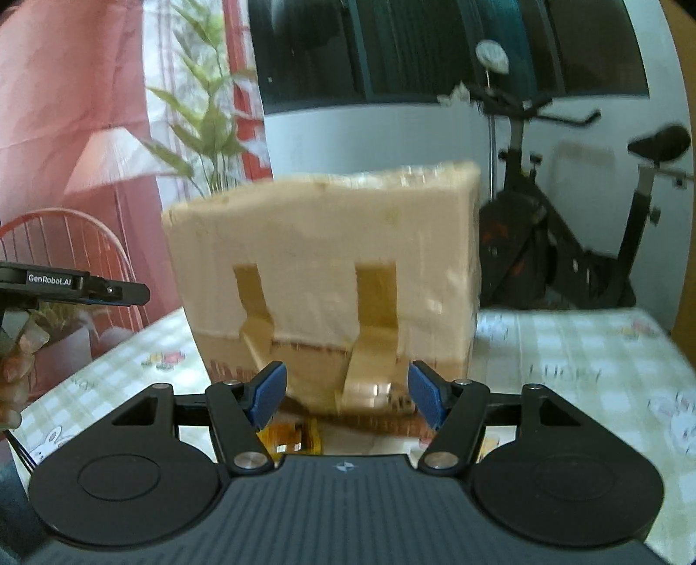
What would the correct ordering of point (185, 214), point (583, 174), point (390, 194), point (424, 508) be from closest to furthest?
point (424, 508) < point (390, 194) < point (185, 214) < point (583, 174)

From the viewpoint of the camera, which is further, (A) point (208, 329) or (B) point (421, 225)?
(A) point (208, 329)

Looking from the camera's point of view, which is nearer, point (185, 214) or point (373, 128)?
point (185, 214)

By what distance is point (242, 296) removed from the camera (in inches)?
10.61

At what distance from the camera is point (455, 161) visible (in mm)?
1420

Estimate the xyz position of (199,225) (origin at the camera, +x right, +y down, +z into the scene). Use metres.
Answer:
(-0.126, -0.054, 0.261)

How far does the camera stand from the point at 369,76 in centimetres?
129.2

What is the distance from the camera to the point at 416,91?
1393 millimetres

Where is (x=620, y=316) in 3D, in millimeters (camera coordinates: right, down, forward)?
(423, 44, 362)

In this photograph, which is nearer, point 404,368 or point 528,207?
point 404,368

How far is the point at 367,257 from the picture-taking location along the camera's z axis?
209 millimetres

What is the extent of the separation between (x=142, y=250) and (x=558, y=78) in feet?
5.709

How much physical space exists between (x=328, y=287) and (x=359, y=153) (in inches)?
46.52

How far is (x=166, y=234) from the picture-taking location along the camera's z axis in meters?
0.289

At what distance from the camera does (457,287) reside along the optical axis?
0.634ft

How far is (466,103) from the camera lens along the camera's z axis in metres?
1.364

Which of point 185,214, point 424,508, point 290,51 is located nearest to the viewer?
point 424,508

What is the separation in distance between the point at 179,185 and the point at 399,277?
661 millimetres

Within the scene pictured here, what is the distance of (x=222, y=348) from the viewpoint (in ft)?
1.038

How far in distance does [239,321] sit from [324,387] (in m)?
0.097

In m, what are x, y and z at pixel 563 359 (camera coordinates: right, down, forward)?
(0.258, 0.085, 0.314)

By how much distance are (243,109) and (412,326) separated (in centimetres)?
84.1

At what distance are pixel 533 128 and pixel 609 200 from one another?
1.625 ft
